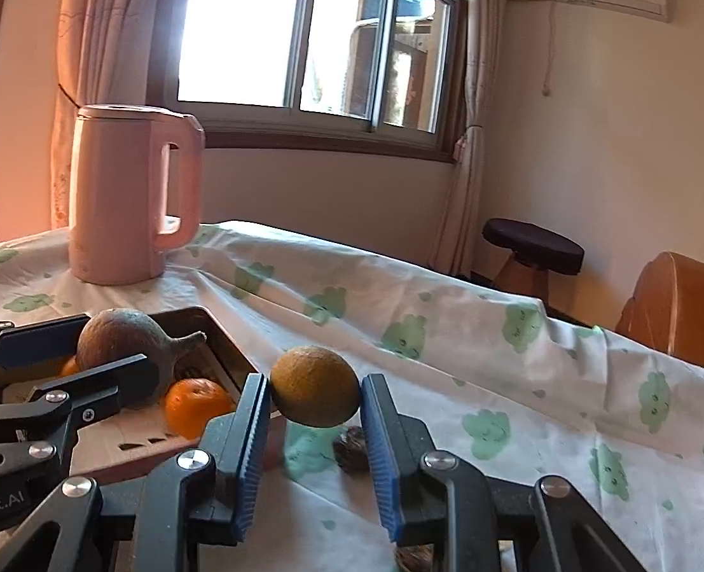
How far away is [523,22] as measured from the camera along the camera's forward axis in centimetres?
197.6

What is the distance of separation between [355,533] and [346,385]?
14.3 centimetres

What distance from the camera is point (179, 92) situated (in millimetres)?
1081

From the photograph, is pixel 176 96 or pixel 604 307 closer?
pixel 176 96

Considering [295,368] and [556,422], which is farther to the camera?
[556,422]

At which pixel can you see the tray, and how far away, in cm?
(222,340), 30.0 cm

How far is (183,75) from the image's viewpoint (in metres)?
1.093

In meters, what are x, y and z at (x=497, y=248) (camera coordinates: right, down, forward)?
(0.907, -0.229, 2.301)

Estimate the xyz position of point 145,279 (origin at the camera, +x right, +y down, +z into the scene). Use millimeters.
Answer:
(-259, -9, 444)

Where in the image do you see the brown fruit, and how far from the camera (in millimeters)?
(123, 343), 135 millimeters

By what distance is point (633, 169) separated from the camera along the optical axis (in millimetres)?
1777

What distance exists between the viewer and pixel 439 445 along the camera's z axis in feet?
0.912

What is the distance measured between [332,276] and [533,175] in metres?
2.243

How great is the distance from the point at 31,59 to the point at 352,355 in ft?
3.603

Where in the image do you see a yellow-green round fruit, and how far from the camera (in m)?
(315,397), 0.111 m

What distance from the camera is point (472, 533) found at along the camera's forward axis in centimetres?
5.5

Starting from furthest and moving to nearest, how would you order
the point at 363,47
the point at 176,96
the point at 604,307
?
the point at 604,307 → the point at 363,47 → the point at 176,96

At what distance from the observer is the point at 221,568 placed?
0.159 metres

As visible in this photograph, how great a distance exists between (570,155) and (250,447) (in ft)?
8.287

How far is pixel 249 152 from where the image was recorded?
4.286 feet
